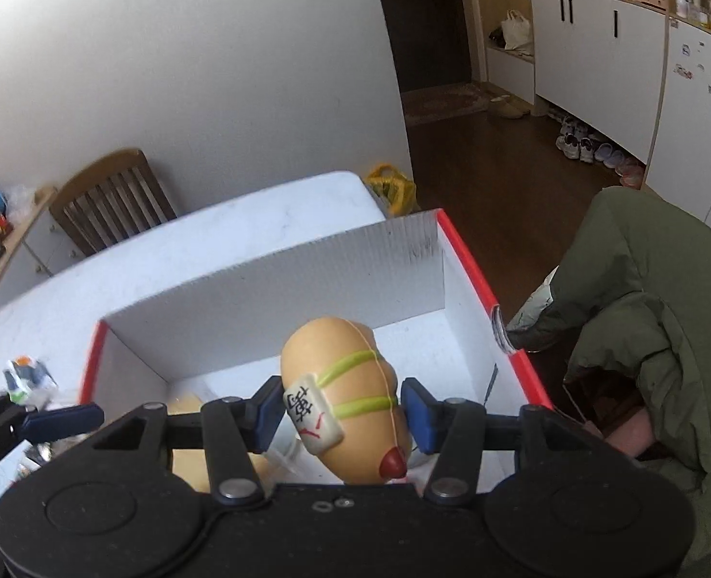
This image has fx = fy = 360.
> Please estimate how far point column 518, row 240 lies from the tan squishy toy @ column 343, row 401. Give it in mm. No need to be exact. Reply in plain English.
That's roughly 1424 mm.
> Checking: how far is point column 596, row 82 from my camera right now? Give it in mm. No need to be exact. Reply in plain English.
I'd say 1312 mm.
